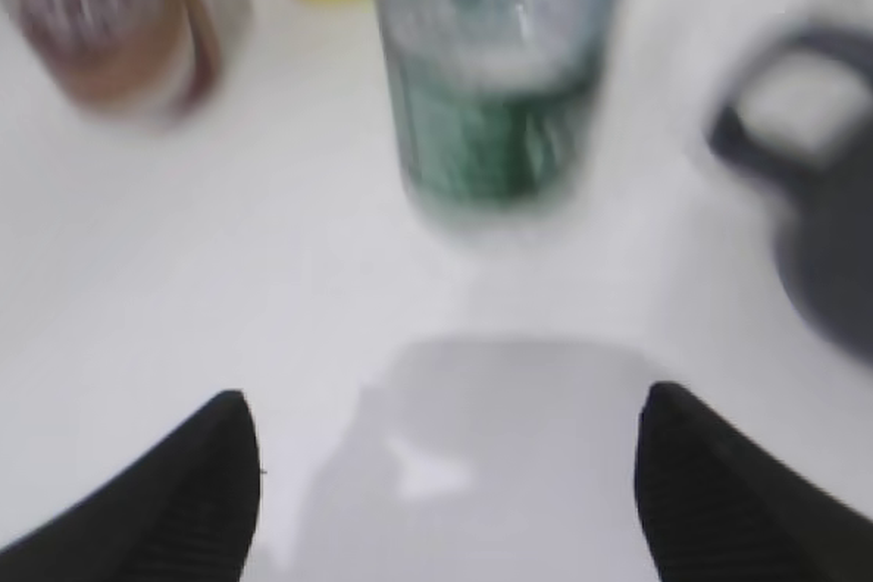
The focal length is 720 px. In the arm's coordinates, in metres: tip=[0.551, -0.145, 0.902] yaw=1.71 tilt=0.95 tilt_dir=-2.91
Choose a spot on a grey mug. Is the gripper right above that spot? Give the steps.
Grey mug: at (853, 231)
Spot straight below the gripper: (483, 529)
Offset right in the image ≈ 0.095 m
Offset up in the image ≈ 0.060 m
Image right, in the arm's axes = (cos(yaw), sin(yaw)) = (cos(1.71), sin(1.71)) = (-0.139, 0.990)
Image up, in the arm's axes = (-sin(yaw), cos(yaw)) = (-0.990, -0.139)
Move = offset right · image right + offset up · image up = 0.095 · (-0.139, 0.990) + 0.060 · (-0.990, -0.139) = (-0.073, 0.086) m
New position = tip + move = (0.551, -0.145) + (-0.073, 0.086) = (0.478, -0.059) m
Length of the move = √((-0.073)² + 0.086²) = 0.113 m
Lined up (within 0.02 m)? 0.113 ≥ 0.02, so no
